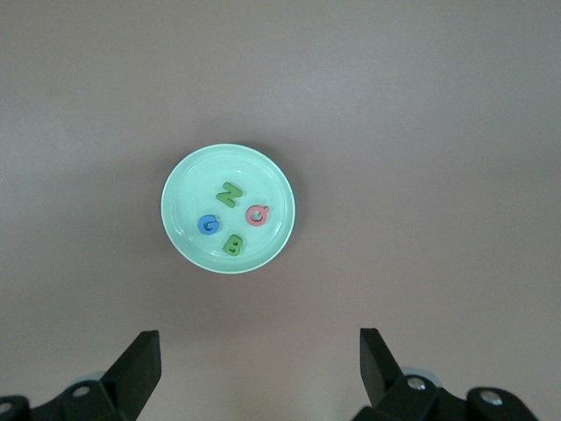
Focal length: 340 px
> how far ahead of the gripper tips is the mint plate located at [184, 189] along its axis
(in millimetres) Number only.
359
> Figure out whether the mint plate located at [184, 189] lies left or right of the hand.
left
